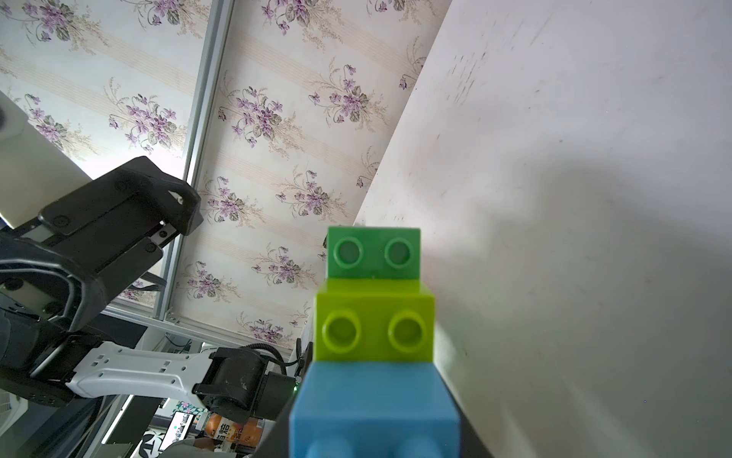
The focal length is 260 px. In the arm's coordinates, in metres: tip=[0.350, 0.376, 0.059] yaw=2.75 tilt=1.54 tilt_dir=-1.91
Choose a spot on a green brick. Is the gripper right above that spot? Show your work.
Green brick: pixel (387, 242)
Spot straight below the gripper: (489, 412)
Error right in the picture ≈ 0.042 m (measured parallel to the ground, though from here the point appears left of the landing spot)
Error up in the picture ≈ 0.016 m
Picture right, in the arm's axes = (cos(yaw), sin(yaw)) = (cos(2.75), sin(2.75)) = (-0.924, 0.382)
Picture up, in the arm's axes = (-sin(yaw), cos(yaw)) = (-0.382, -0.924)
Move = error right × picture right + error up × picture up = 0.042 × (-0.924, 0.382) + 0.016 × (-0.382, -0.924) = (-0.045, 0.001) m
Target = tip + move = (0.350, 0.376) + (-0.045, 0.001) = (0.305, 0.377) m
Distance to move = √((-0.045)² + 0.001²) = 0.045 m
Lined up (within 0.02 m)? 0.045 ≥ 0.02, so no
